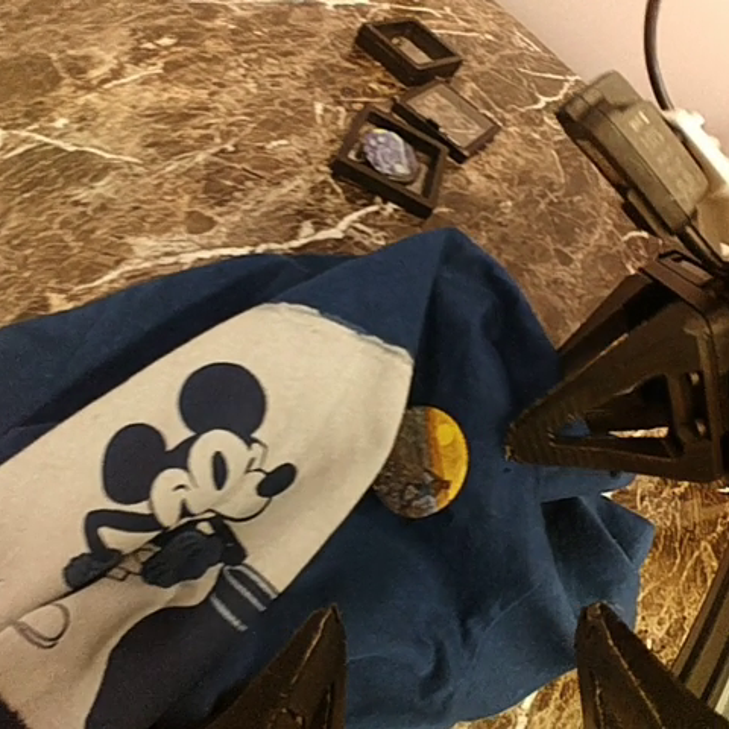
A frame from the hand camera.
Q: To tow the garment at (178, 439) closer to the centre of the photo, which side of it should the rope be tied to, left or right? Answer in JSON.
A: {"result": "right"}
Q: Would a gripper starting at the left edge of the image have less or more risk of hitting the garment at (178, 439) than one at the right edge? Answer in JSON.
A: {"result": "more"}
